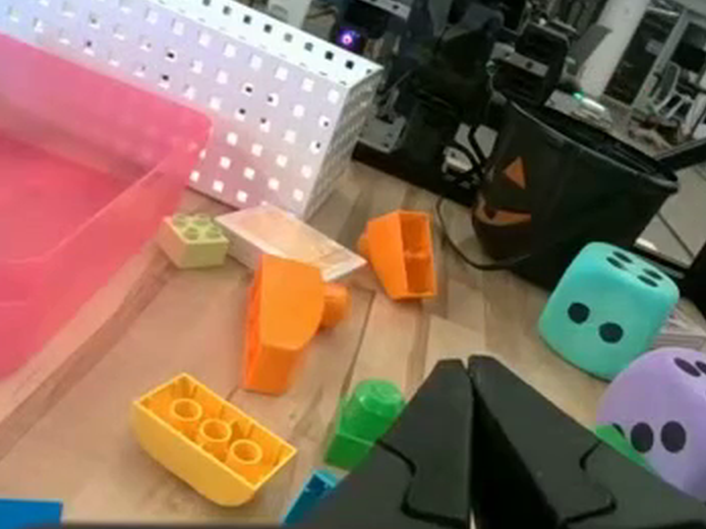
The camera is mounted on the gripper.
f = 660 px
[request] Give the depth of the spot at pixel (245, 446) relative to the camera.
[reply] ~11.0 inches.
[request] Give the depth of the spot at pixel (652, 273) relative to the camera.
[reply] ~19.4 inches.
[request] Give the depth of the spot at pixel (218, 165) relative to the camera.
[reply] ~19.7 inches.
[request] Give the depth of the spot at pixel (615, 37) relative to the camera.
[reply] ~187.7 inches.
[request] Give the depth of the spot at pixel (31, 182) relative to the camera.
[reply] ~17.6 inches.
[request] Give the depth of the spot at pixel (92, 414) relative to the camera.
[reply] ~11.7 inches.
